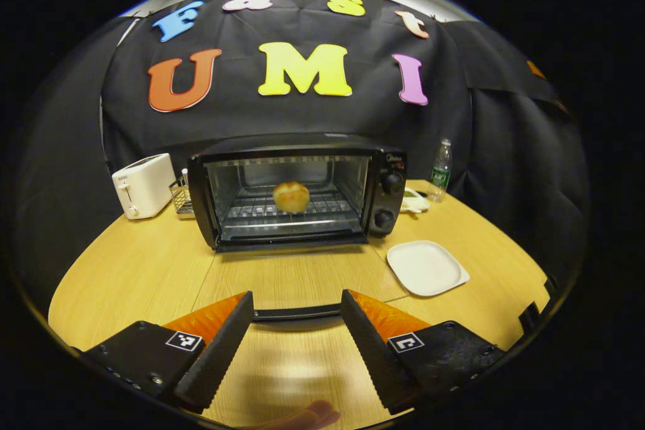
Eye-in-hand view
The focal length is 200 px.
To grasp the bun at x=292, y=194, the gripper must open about 6.6 cm.
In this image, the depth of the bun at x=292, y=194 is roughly 35.3 cm.
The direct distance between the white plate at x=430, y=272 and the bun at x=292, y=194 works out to 29.5 cm.
